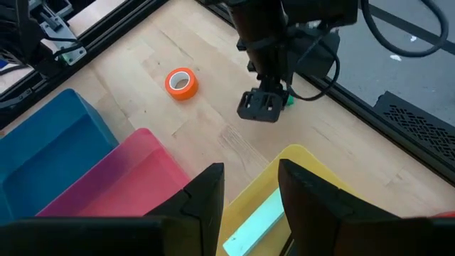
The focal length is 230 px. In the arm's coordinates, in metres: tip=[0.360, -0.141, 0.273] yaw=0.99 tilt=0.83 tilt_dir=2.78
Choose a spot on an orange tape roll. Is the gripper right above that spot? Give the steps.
Orange tape roll: pixel (182, 74)
Where the gripper would land: (275, 214)
Gap right in the picture ≈ -0.163 m
Gap up in the picture ≈ 0.268 m
Picture right, in the arm's axes = (cos(yaw), sin(yaw)) = (cos(0.99), sin(0.99)) = (0.549, 0.836)
Picture up, in the arm's axes = (-sin(yaw), cos(yaw)) = (-0.836, 0.549)
Move = gap right * picture right + gap up * picture up = -0.163 * (0.549, 0.836) + 0.268 * (-0.836, 0.549) = (-0.314, 0.011) m
New position = tip + move = (0.360, -0.141) + (-0.314, 0.011) = (0.046, -0.130) m
Distance to move = sqrt((-0.314)^2 + 0.011^2) = 0.314 m
Lined up (within 0.02 m)? 0.314 >= 0.02, so no
